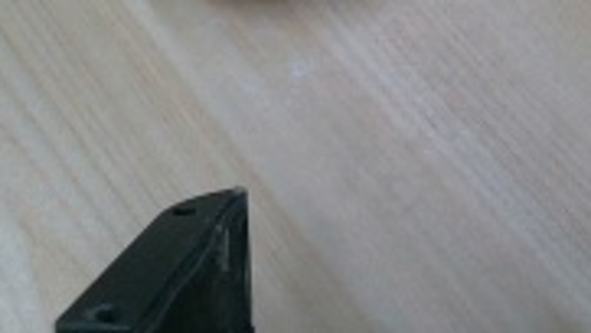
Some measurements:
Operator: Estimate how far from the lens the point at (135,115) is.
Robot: 14.8 cm
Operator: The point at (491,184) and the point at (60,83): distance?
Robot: 8.9 cm
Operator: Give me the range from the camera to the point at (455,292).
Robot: 12.7 cm
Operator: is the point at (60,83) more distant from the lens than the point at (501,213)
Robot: Yep
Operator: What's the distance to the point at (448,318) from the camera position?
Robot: 12.5 cm
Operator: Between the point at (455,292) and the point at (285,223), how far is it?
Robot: 3.4 cm
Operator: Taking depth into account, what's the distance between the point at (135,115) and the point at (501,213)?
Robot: 7.5 cm
